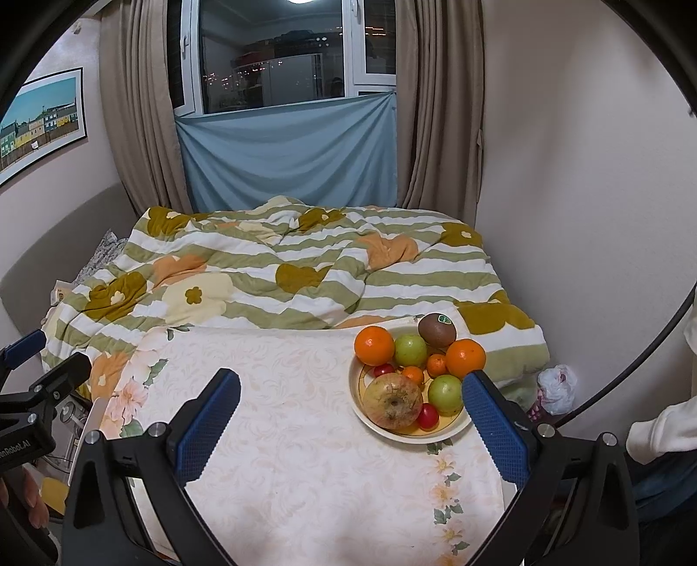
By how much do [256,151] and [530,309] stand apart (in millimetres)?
1593

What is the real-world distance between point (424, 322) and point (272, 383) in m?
0.25

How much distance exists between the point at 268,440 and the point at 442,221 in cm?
115.7

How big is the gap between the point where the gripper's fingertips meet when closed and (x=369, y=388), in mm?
197

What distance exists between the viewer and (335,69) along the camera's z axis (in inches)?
41.15

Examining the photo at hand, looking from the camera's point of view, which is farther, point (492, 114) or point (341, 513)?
point (492, 114)

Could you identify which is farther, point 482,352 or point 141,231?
point 141,231

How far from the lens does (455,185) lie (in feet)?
4.29

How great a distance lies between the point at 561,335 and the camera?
0.66 metres

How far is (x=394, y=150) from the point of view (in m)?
1.34

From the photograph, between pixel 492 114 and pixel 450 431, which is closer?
pixel 450 431

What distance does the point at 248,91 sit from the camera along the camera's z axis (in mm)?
1099

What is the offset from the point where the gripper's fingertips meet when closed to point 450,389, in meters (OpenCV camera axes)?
(0.129, 0.080, 0.184)

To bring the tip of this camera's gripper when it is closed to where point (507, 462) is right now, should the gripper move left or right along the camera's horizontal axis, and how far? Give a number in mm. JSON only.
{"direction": "right", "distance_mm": 52}

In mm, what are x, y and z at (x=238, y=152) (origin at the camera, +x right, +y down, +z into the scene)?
(-652, -858, 1314)

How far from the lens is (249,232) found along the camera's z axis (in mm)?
1041

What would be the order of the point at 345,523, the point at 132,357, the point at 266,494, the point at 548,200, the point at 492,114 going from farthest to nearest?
the point at 492,114 → the point at 548,200 → the point at 132,357 → the point at 266,494 → the point at 345,523

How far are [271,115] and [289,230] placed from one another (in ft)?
2.40

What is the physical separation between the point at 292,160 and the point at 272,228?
551mm

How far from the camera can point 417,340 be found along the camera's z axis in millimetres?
374

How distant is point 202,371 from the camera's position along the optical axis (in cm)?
39.9

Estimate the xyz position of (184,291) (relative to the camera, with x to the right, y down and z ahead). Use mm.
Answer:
(-566, -22, 794)

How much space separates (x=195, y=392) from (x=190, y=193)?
1.53m

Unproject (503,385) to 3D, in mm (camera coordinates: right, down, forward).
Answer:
(368, 208, 537)

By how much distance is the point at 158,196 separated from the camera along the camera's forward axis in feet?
4.04

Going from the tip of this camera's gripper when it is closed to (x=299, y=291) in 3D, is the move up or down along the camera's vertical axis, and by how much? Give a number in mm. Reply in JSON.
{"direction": "up", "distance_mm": 57}

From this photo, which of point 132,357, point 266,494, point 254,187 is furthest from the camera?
point 254,187
